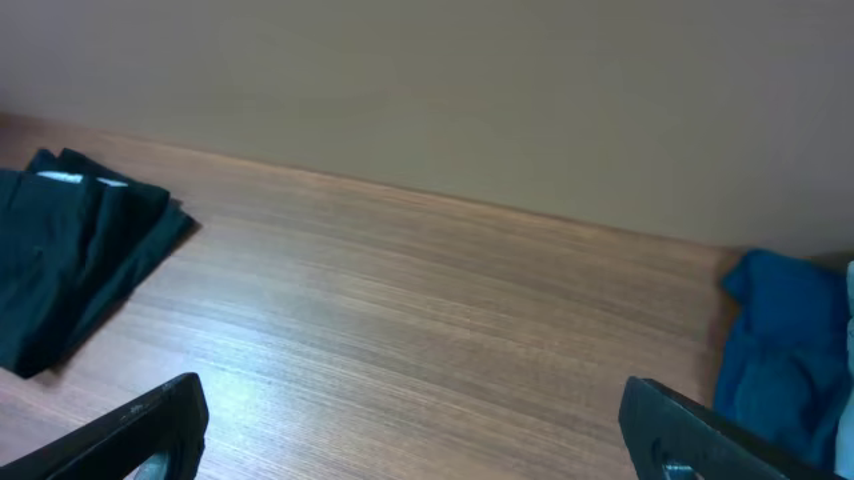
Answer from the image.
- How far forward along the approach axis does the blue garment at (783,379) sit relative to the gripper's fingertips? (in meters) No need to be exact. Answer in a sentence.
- The blue garment at (783,379) lies ahead of the gripper tips, along the gripper axis, by 0.21 meters.
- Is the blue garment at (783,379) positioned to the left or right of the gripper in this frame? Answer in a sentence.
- Relative to my fingers, the blue garment at (783,379) is on my right.
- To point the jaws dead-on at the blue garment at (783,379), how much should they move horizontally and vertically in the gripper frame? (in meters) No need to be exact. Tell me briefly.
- Shift 0.30 meters to the right and 0.19 meters down.
